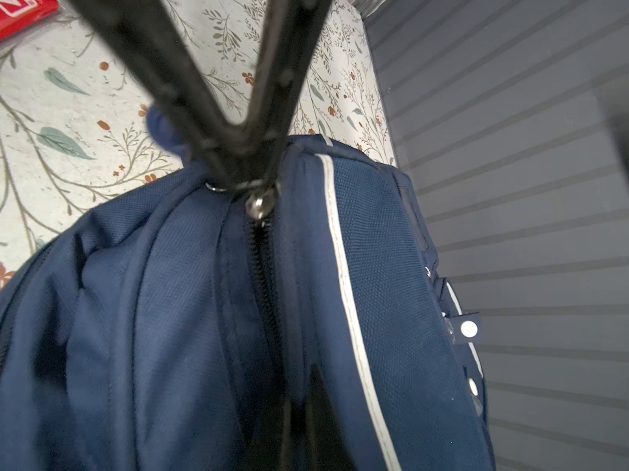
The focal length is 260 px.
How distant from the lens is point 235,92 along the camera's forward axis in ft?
0.949

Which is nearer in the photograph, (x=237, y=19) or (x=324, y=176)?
(x=324, y=176)

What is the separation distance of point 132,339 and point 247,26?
1.217 ft

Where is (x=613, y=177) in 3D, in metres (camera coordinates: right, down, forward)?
(0.386, -0.071, 0.360)

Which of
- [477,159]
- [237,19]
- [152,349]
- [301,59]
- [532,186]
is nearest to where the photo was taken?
[301,59]

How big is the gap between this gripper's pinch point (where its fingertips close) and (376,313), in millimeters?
38

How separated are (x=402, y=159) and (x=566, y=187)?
264 millimetres

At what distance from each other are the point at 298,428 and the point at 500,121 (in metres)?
0.529

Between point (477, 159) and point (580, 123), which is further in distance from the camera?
point (477, 159)

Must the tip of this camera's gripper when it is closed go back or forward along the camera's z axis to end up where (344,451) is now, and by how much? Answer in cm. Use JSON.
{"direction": "back", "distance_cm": 3.3}

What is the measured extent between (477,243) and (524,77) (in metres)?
0.248

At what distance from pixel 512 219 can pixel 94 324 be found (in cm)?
52.7

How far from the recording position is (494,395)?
452mm

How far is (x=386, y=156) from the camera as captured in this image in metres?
0.514

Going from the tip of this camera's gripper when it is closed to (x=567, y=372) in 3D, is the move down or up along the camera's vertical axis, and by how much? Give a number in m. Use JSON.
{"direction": "down", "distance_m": 0.130}

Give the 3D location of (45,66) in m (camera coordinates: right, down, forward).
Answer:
(-0.188, -0.111, 0.174)

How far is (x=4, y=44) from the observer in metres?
0.162

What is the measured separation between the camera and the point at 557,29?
0.394 metres

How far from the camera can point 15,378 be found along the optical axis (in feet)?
0.296

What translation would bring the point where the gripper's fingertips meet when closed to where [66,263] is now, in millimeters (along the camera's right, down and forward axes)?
(-97, -39, 6)

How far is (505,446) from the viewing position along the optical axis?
0.438m

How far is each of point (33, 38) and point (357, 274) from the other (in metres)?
0.264

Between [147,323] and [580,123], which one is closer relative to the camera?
[147,323]

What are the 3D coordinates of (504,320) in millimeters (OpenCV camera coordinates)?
(307, 128, 446)

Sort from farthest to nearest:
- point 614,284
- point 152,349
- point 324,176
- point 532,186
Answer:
point 532,186
point 614,284
point 324,176
point 152,349

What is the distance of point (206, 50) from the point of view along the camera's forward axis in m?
0.274

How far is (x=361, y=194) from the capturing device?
12.5 cm
